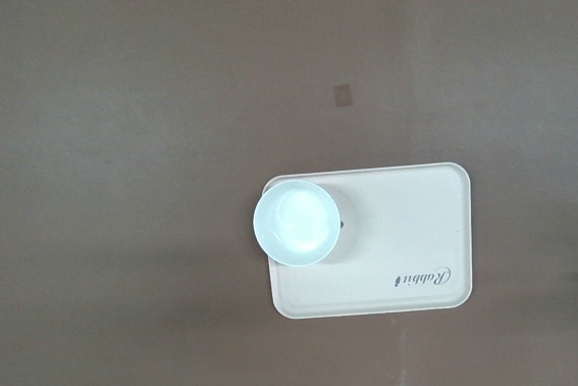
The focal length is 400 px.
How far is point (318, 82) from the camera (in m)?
0.558
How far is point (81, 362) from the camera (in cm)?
63.6
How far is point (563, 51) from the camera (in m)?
0.546
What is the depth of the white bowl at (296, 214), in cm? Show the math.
True size ≈ 12.0 cm
Edges: (297, 180), (297, 266)
Size in the image = 266 - 180 = 86 px
Distance from the camera = focal length · true size / size in the image = 400 · 12.0 / 86 = 55.8 cm
